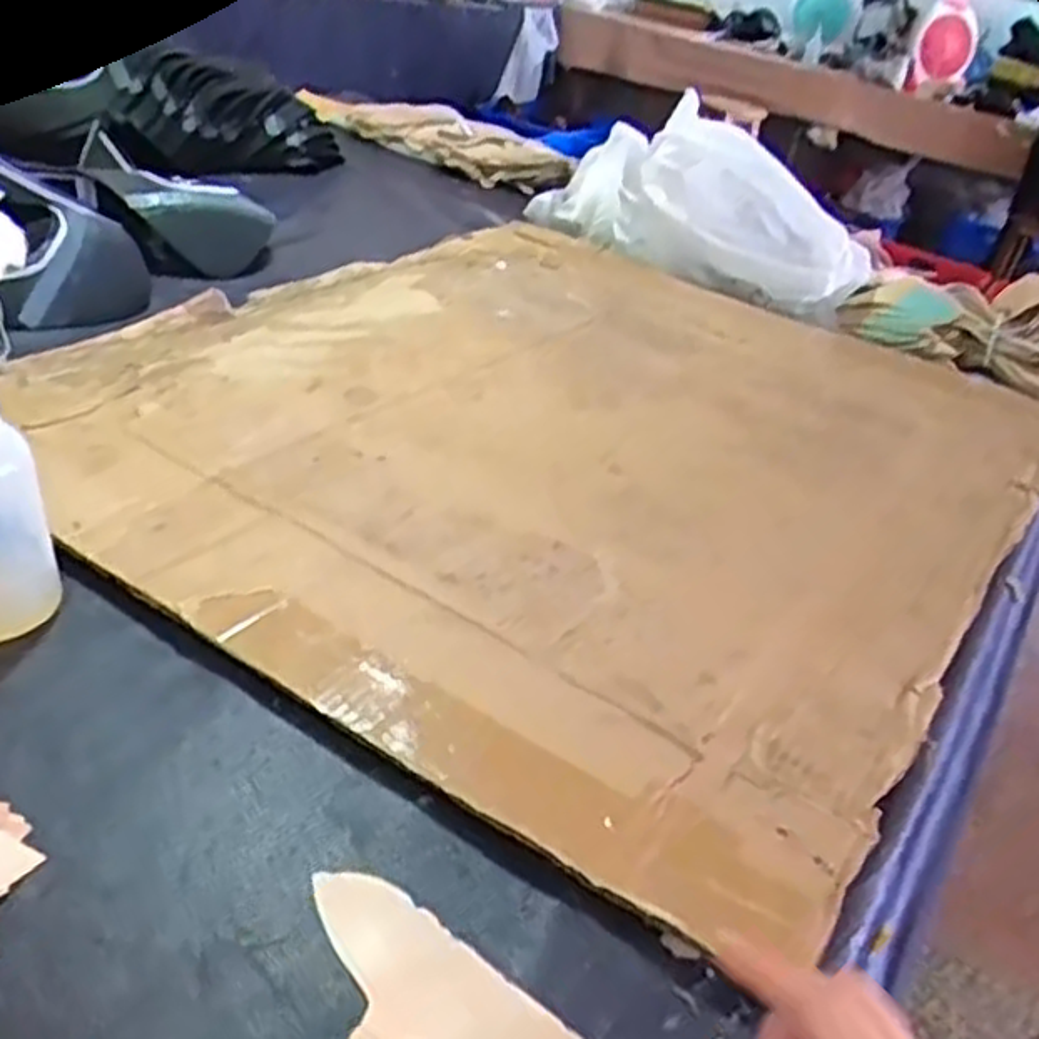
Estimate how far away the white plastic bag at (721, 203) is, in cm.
119.9
